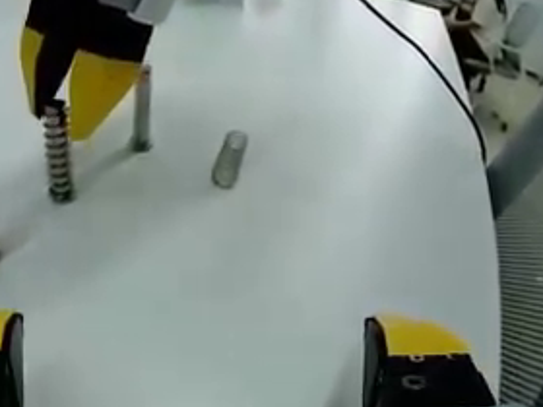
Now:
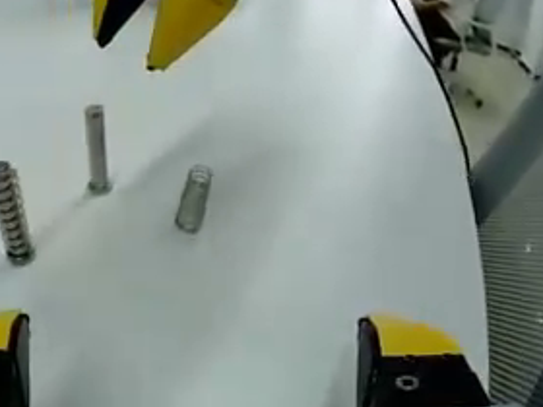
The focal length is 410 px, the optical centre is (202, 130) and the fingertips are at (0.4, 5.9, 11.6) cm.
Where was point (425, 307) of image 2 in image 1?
[433, 305]
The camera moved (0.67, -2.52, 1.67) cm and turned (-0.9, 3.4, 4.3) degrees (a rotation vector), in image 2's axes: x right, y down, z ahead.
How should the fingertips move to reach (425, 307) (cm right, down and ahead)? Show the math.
Same point in image 1: (433, 305)
Lens distortion: too large to triangulate
Depth by eye: about 18.1 cm
Right of the camera: about 11.9 cm
Down from the camera: about 9.5 cm
Offset = (right, down, depth) - fingertips = (11.9, 9.5, 18.1) - (0.4, 5.9, 11.6) = (11.5, 3.6, 6.5) cm
Is that point where the fingertips would close? no
